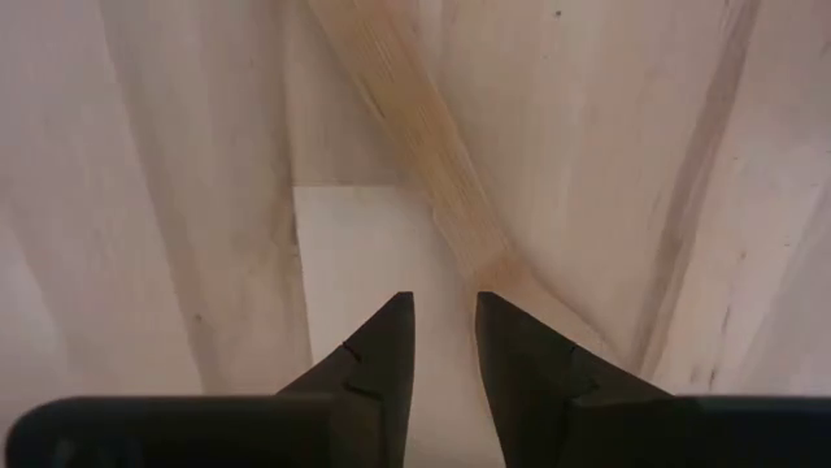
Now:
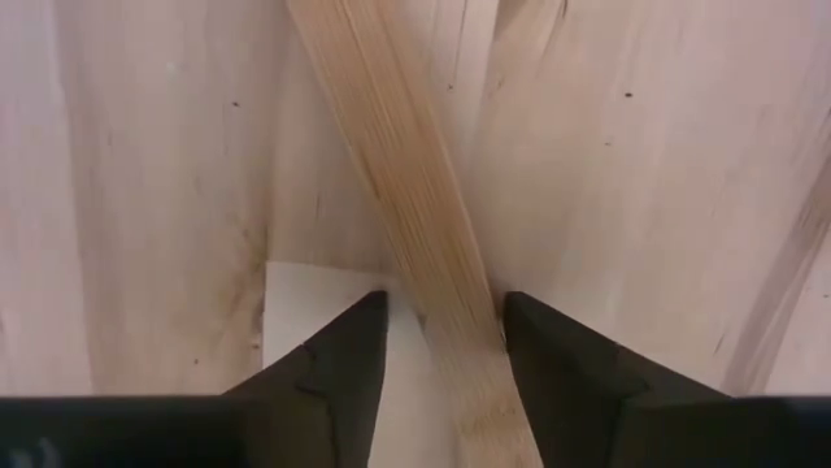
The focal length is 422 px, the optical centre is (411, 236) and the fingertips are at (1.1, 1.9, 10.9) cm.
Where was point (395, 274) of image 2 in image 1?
[403, 184]
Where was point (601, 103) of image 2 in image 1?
[538, 22]
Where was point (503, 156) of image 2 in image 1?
[466, 76]
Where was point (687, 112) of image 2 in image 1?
[606, 23]
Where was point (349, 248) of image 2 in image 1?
[359, 165]
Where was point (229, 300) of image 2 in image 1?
[269, 224]
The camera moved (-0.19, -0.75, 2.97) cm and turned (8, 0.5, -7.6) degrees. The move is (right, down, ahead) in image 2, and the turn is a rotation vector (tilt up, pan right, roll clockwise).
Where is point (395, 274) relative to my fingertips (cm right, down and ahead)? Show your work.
In image 1: (403, 184)
Lens distortion: small
Corrected for the turn = (403, 184) rotated by (-8, -0.5, 7.6) degrees = (402, 242)
Shift in y = 242 - 274 = -32 px
Pixels from centre = 242 - 236 = 6 px
Depth = (focal length × move down - pixels from centre × move ahead) / shift = (422 × (-0.75) - 6 × 2.97) / (-32) = (-316.5 - 17.82) / (-32) = -334.32 / (-32) = 10.4 cm
Right of the camera = (x - centre x) × depth / focal length = (395 - 411) × 10.4 / 422 = -0.4 cm
Down from the camera = (y - centre y) × depth / focal length = (274 - 236) × 10.4 / 422 = 0.9 cm
Offset = (right, down, depth) - fingertips = (-0.4, 0.9, 10.4) - (1.1, 1.9, 10.9) = (-1.5, -1.0, -0.5) cm
Between the fingers? maybe
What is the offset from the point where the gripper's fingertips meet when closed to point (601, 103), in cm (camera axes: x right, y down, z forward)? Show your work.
In image 1: (538, 22)
Lens distortion: small
Corrected for the turn = (538, 22) rotated by (-8, -0.5, 7.6) degrees = (549, 109)
Shift in x = 549 - 601 = -52 px
Pixels from centre = 549 - 411 = 138 px
Depth = (focal length × move right - pixels from centre × move ahead) / shift = (422 × (-0.19) - 138 × 2.97) / (-52) = (-80.18 - 409.86) / (-52) = -490.04 / (-52) = 9.4 cm
Right of the camera = (x - centre x) × depth / focal length = (601 - 411) × 9.4 / 422 = 4.2 cm
Down from the camera = (y - centre y) × depth / focal length = (103 - 236) × 9.4 / 422 = -3.0 cm
Offset = (right, down, depth) - fingertips = (4.2, -3.0, 9.4) - (1.1, 1.9, 10.9) = (3.1, -4.9, -1.5) cm
Between the fingers? no
